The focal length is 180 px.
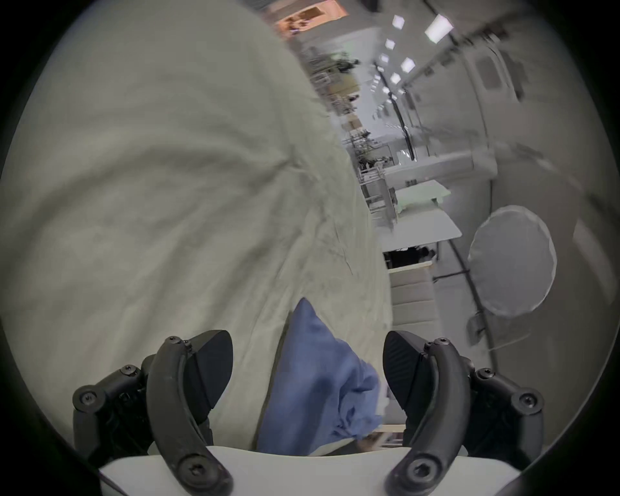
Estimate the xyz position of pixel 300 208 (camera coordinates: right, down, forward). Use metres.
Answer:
(-0.013, -0.053, 0.237)

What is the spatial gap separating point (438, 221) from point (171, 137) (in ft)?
14.118

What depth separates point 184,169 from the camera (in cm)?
9.7

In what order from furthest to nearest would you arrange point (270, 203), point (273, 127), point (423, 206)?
1. point (423, 206)
2. point (273, 127)
3. point (270, 203)

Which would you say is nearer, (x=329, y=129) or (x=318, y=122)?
(x=318, y=122)

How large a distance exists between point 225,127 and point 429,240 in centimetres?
354.6

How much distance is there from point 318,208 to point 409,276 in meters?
1.361

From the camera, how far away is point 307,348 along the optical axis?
0.172 m

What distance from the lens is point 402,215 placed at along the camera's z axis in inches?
147.14

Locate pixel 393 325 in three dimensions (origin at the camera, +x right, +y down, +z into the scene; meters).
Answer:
(0.560, 0.516, 1.099)

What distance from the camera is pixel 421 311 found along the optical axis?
1074mm

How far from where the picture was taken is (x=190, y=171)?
10.1cm

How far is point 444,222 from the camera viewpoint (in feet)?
10.450

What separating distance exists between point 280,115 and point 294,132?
4.0cm

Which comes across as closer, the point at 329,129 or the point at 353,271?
the point at 353,271

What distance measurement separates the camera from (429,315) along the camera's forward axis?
1021mm

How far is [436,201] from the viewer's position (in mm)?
3673

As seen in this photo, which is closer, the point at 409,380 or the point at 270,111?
the point at 409,380

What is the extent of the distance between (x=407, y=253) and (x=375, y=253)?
2.615 meters

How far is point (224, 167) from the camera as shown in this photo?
0.424 feet

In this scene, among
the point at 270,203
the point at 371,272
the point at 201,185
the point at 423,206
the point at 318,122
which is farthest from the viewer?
the point at 423,206

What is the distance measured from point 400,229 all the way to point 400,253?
81.1cm

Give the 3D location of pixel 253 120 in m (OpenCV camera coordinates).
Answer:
(-0.064, -0.146, 0.169)
